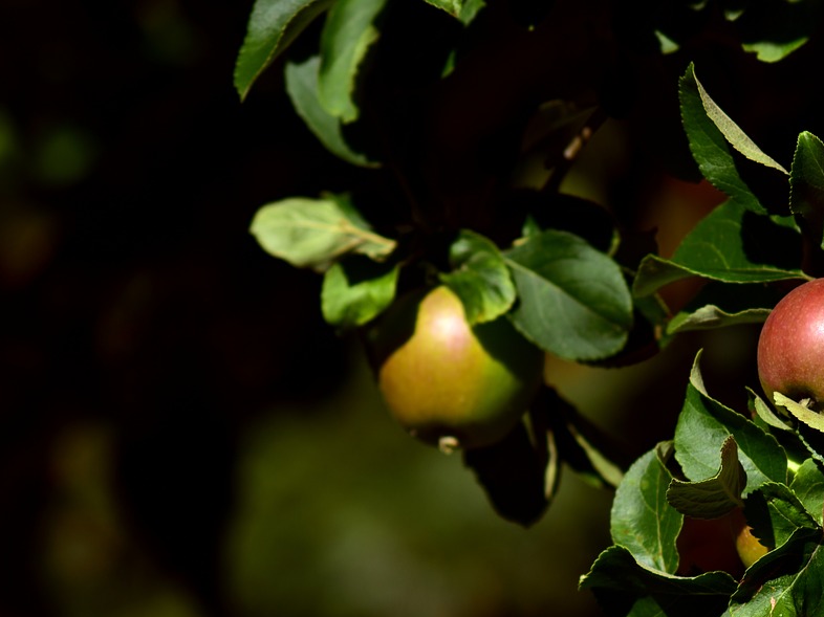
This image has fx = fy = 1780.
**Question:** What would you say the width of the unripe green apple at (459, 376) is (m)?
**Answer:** It's about 0.073 m across.

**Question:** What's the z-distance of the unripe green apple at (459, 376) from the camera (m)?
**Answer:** Maybe 0.823 m.

